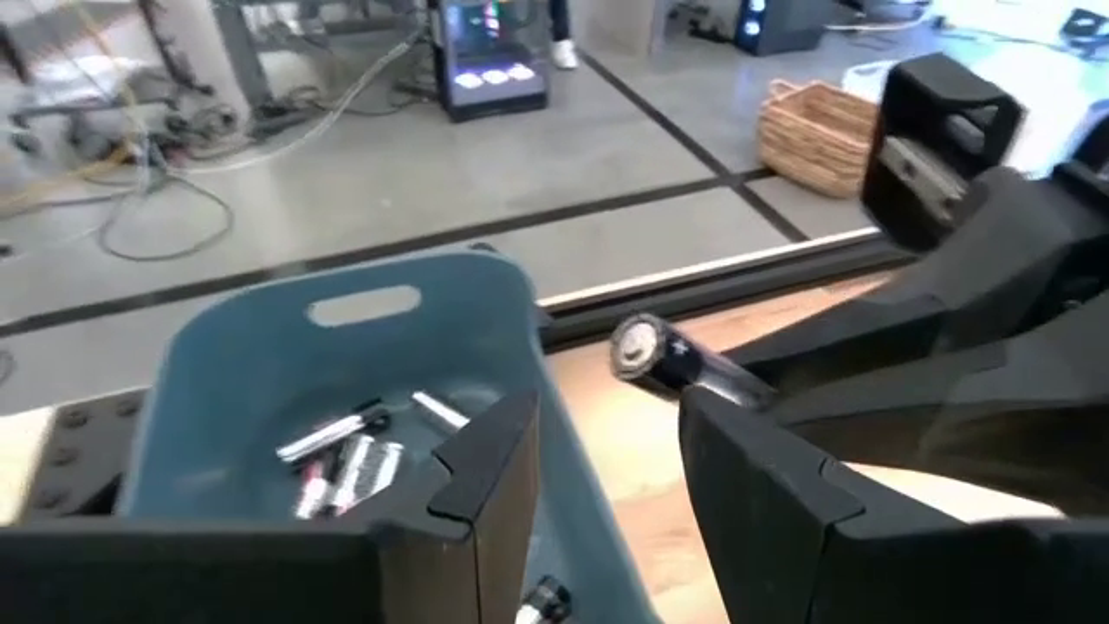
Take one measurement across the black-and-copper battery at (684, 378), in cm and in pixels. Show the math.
Real size: about 1.2 cm
Endpoints: (673, 399), (703, 346)
Apparent size = sqrt((703 - 673)^2 + (399 - 346)^2) = 61 px
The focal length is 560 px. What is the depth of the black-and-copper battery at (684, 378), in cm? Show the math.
Depth = focal length * real size / apparent size = 560 * 1.2 / 61 = 11.0 cm
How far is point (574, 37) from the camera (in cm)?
322.7
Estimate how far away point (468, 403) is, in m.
0.284
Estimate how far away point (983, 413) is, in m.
0.111
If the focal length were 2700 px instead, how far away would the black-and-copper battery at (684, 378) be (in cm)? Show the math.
Depth = focal length * real size / apparent size = 2700 * 1.2 / 61 = 53.1 cm
